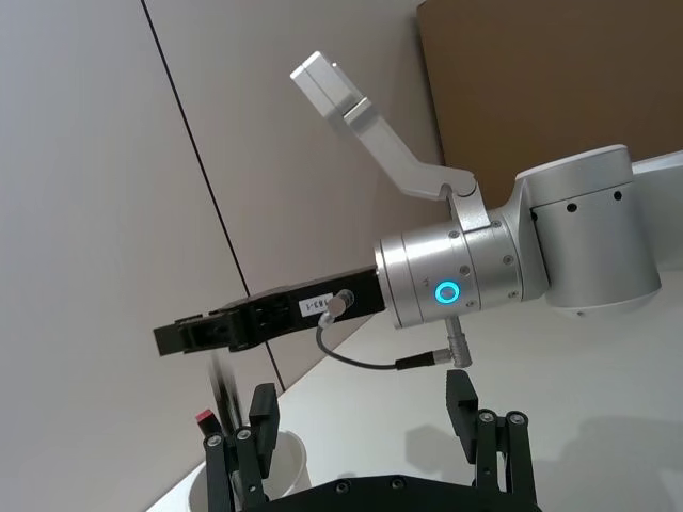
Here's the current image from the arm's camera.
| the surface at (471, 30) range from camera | 78cm |
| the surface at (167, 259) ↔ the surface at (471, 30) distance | 68cm |
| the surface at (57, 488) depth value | 39cm |
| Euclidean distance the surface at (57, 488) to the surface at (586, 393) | 54cm |
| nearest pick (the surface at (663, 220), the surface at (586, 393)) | The surface at (663, 220) |
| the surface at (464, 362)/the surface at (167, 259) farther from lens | The surface at (167, 259) |
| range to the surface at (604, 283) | 21cm |
